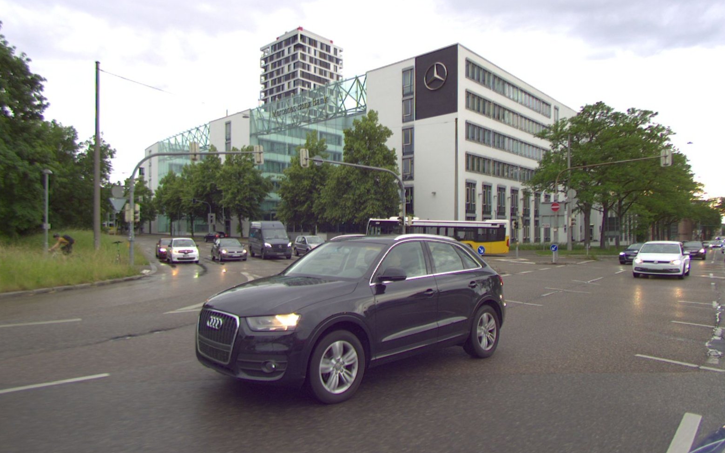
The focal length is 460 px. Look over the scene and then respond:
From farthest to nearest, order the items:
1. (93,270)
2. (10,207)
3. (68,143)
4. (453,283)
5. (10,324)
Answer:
(68,143), (10,207), (93,270), (10,324), (453,283)

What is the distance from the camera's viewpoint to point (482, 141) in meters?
56.3

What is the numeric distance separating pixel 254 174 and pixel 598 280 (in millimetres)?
57092

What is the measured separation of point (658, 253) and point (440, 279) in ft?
56.2

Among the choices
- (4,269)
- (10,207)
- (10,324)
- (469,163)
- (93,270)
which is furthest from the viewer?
(469,163)

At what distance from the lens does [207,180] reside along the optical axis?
236 ft

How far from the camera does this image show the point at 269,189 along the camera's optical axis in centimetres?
6851

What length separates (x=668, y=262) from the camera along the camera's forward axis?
18467 millimetres

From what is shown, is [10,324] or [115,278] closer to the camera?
[10,324]

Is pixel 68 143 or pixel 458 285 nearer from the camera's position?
pixel 458 285

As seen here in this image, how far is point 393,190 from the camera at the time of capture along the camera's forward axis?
47463 millimetres

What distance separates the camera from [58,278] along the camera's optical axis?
46.0 feet

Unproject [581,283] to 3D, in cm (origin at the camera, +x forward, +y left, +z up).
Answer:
(1606, -732, -183)

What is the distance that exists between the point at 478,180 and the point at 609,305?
4570 cm

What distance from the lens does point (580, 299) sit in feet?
38.9

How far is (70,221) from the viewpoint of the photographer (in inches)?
1746

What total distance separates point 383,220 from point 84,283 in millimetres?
27945

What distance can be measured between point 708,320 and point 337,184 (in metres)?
42.2

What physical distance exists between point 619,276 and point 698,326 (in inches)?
449

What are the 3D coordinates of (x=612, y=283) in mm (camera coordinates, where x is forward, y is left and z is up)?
(15768, -8146, -1809)

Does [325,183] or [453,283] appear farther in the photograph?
[325,183]

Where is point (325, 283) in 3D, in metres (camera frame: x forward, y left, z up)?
(4.54, 0.38, -0.54)

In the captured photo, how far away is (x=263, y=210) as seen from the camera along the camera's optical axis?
70317mm
